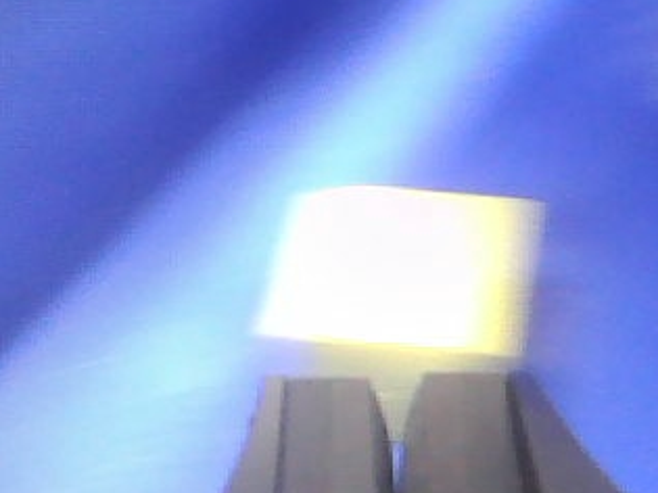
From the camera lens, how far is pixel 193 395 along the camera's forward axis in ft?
1.191

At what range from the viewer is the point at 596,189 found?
0.395 m

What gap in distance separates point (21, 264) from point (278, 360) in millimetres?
104

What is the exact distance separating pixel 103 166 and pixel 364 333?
14.4cm

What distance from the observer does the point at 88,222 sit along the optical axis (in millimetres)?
405

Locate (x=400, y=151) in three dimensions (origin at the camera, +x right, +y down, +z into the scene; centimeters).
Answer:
(2.9, -3.9, 42.3)

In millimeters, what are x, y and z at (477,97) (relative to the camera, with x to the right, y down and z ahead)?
(64, -64, 436)

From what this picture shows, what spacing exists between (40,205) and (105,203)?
27 mm

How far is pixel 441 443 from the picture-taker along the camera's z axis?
0.102 metres

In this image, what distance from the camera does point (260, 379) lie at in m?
0.361

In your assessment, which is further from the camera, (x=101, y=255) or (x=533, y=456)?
(x=101, y=255)

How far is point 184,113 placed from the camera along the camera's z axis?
0.430m

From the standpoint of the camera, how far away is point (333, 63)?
458 millimetres

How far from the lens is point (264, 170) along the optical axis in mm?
427

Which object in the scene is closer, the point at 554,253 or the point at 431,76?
the point at 554,253

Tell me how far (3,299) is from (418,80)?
0.192 metres

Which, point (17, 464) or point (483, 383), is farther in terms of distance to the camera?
point (17, 464)

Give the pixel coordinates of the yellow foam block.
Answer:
[404, 270]
